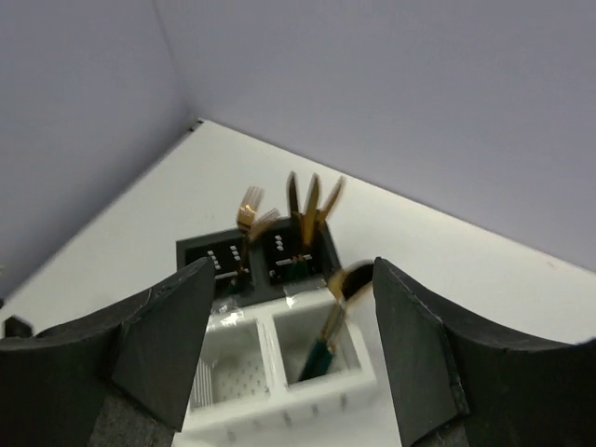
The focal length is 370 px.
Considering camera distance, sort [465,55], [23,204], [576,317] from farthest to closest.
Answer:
1. [23,204]
2. [576,317]
3. [465,55]

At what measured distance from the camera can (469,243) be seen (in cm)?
57.0

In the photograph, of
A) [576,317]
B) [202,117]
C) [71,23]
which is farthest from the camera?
[202,117]

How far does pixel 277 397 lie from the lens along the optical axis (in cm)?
33.7

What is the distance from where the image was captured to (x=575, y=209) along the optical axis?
47.7cm

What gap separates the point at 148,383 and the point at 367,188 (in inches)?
22.87

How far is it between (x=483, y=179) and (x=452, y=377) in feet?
1.691

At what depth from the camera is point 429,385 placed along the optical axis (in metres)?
0.080

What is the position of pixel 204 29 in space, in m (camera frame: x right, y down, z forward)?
(-0.168, -0.319, 0.603)

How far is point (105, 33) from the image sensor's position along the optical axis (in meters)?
0.581

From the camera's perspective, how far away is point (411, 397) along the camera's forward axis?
9.4 centimetres

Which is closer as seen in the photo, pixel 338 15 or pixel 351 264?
pixel 338 15

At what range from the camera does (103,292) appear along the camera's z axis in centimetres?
55.1

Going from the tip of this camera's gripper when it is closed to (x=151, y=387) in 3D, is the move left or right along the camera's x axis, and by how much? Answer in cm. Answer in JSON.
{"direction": "left", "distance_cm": 3.3}

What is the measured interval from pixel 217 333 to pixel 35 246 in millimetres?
432

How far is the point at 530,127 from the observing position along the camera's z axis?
1.417 feet

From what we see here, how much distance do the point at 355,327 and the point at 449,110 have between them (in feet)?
0.996

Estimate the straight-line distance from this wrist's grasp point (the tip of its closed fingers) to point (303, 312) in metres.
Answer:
0.256

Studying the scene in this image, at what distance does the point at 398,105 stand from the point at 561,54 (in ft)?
0.637

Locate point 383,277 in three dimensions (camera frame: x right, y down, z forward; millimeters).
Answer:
(27, 19, 128)

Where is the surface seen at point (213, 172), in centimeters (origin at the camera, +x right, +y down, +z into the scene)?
(-17.2, -9.1, 68.3)

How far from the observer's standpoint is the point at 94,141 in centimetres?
63.8

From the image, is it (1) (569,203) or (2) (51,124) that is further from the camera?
(2) (51,124)

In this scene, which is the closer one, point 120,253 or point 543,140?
point 543,140

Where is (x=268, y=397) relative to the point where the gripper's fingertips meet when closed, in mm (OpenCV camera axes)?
(-29, 144, 188)

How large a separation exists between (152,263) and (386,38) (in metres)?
0.467

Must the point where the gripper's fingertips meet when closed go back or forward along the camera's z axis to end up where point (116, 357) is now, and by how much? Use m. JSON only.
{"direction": "back", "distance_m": 0.075}
